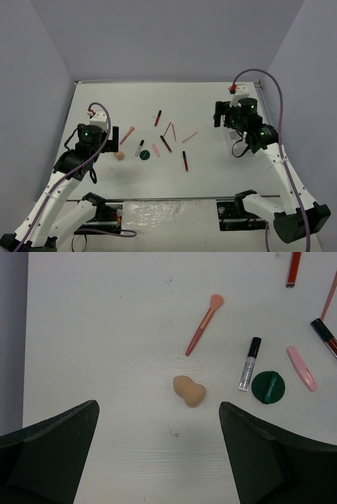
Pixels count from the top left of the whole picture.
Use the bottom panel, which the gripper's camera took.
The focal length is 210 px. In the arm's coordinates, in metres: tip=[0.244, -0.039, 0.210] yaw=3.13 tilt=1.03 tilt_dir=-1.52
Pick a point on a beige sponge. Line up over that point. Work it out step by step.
Beige sponge: pixel (189, 390)
Spot straight below the gripper: (175, 408)
Gap right in the picture: about 0.024 m
Gap up in the picture: about 0.026 m
Picture right, in the arm's axes = (cos(yaw), sin(yaw)) = (cos(3.13), sin(3.13)) = (-1.000, 0.012)
Picture up, in the arm's axes = (-sin(yaw), cos(yaw)) = (-0.012, -1.000)
Move = gap right * picture right + gap up * picture up = 0.024 * (-1.000, 0.012) + 0.026 * (-0.012, -1.000) = (-0.024, -0.026) m
Target = tip + move = (0.244, -0.039) + (-0.024, -0.026) = (0.220, -0.065) m
Distance to move = sqrt((-0.024)^2 + (-0.026)^2) = 0.035 m
Lined up before moving (within 0.02 m)? 0.035 >= 0.02, so no
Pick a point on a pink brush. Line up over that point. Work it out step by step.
Pink brush: pixel (204, 324)
Spot straight below the gripper: (175, 408)
Gap right in the picture: about 0.050 m
Gap up in the picture: about 0.141 m
Picture right, in the arm's axes = (cos(yaw), sin(yaw)) = (cos(3.13), sin(3.13)) = (-1.000, 0.012)
Picture up, in the arm's axes = (-sin(yaw), cos(yaw)) = (-0.012, -1.000)
Move = gap right * picture right + gap up * picture up = 0.050 * (-1.000, 0.012) + 0.141 * (-0.012, -1.000) = (-0.052, -0.140) m
Target = tip + move = (0.244, -0.039) + (-0.052, -0.140) = (0.192, -0.179) m
Distance to move = sqrt((-0.052)^2 + (-0.140)^2) = 0.149 m
Lined up before moving (within 0.02 m)? 0.149 >= 0.02, so no
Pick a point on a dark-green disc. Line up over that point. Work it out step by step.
Dark-green disc: pixel (268, 387)
Spot straight below the gripper: (175, 408)
Gap right in the picture: about 0.147 m
Gap up in the picture: about 0.034 m
Picture right, in the arm's axes = (cos(yaw), sin(yaw)) = (cos(3.13), sin(3.13)) = (-1.000, 0.012)
Picture up, in the arm's axes = (-sin(yaw), cos(yaw)) = (-0.012, -1.000)
Move = gap right * picture right + gap up * picture up = 0.147 * (-1.000, 0.012) + 0.034 * (-0.012, -1.000) = (-0.147, -0.032) m
Target = tip + move = (0.244, -0.039) + (-0.147, -0.032) = (0.097, -0.071) m
Distance to move = sqrt((-0.147)^2 + (-0.032)^2) = 0.150 m
Lined up before moving (within 0.02 m)? 0.150 >= 0.02, so no
